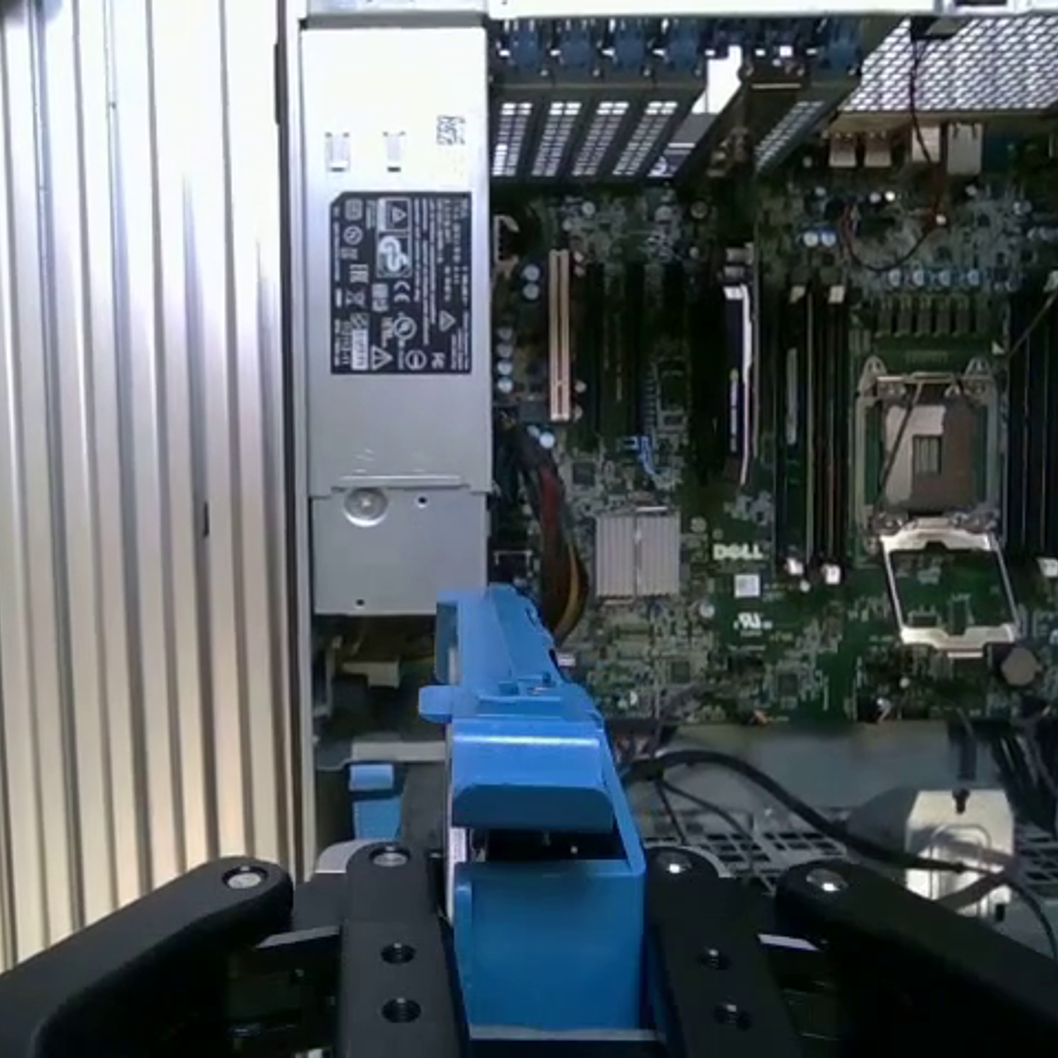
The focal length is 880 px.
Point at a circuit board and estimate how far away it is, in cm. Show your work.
Position in the image: (757, 605)
Edge pixels: (790, 180), (799, 720)
Span in pixels = √((799 - 790)² + (720 - 180)²) = 540 px
Actual span ≈ 28.7 cm
Depth = focal length · actual span / span in pixels = 880 · 28.7 / 540 = 46.8 cm
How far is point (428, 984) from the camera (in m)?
0.087
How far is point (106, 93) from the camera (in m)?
0.475
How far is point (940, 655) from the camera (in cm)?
46.9
